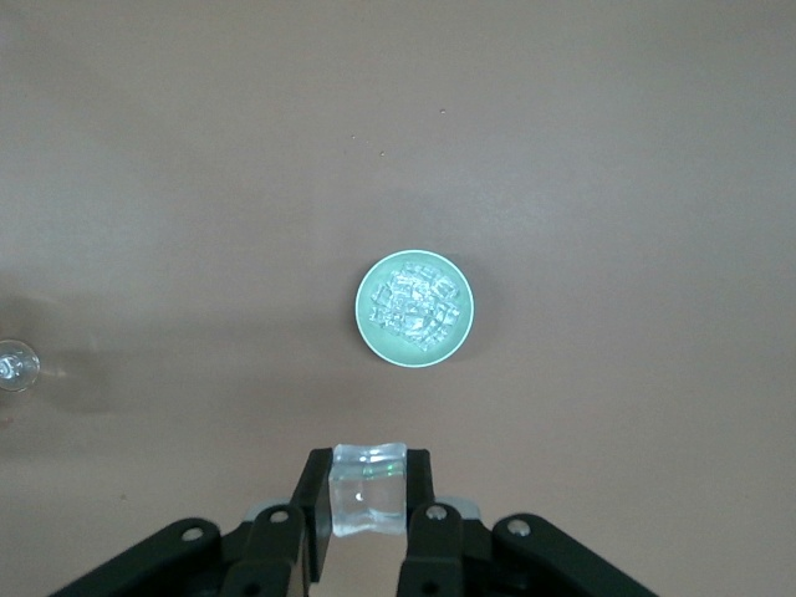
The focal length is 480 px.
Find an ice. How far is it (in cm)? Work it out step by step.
Pixel: (368, 473)
Edge pixels: (367, 447), (369, 531)
Apparent size = √((369 − 367)² + (531 − 447)²) = 84 px
Actual size ≈ 2.4 cm
Distance = focal length × actual size ÷ apparent size = 480 × 2.4 ÷ 84 = 13.7 cm
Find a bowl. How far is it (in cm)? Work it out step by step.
Pixel: (391, 347)
Edge pixels: (356, 309), (473, 309)
Apparent size = 473 − 356 = 117 px
Actual size ≈ 13.6 cm
Distance = focal length × actual size ÷ apparent size = 480 × 13.6 ÷ 117 = 55.8 cm
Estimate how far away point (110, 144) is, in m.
0.586
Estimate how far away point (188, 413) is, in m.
0.619
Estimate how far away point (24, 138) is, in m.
0.588
